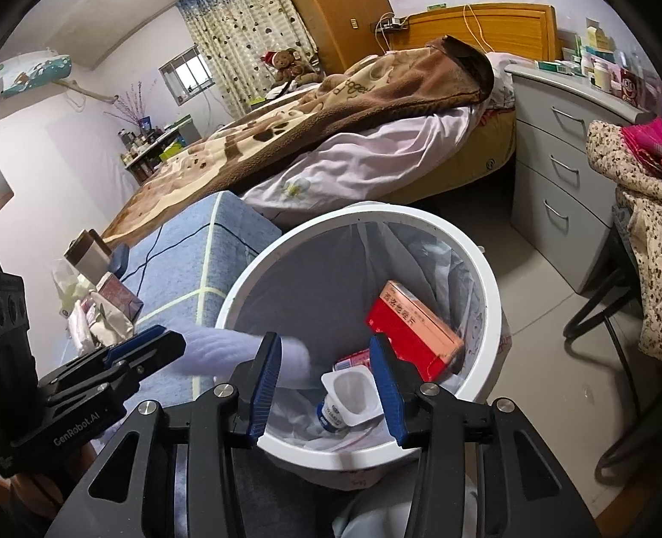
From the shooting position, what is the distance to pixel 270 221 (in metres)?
0.589

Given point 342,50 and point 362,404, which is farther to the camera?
point 342,50

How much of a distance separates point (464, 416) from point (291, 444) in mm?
117

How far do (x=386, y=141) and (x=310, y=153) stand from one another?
0.182 meters

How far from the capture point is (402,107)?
1.852ft

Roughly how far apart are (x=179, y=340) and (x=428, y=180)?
0.644 metres

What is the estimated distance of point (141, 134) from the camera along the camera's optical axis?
197.1 cm

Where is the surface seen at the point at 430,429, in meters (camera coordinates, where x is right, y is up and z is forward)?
(0.029, -0.045, 0.061)

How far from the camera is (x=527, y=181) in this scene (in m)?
0.610

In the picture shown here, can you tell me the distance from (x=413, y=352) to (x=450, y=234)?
4.83 inches

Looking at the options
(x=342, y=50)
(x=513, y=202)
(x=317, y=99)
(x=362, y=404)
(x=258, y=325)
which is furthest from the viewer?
(x=342, y=50)

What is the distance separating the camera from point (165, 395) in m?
0.198

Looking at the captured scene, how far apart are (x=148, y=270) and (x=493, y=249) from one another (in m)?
0.950

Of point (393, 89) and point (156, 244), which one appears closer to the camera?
point (156, 244)

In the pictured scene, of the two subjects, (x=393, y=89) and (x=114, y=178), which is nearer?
(x=393, y=89)

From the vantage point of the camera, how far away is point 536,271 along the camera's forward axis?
653mm

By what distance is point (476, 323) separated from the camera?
179mm

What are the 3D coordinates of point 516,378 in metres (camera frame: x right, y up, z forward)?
(0.473, -0.273, 0.501)

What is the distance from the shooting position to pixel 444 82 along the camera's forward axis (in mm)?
545

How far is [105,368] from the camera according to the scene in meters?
0.128

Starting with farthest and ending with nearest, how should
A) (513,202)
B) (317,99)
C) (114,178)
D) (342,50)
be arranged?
(114,178)
(342,50)
(317,99)
(513,202)

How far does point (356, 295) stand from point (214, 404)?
0.841 ft

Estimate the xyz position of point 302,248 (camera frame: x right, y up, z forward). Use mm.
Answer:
(-31, 22, 287)
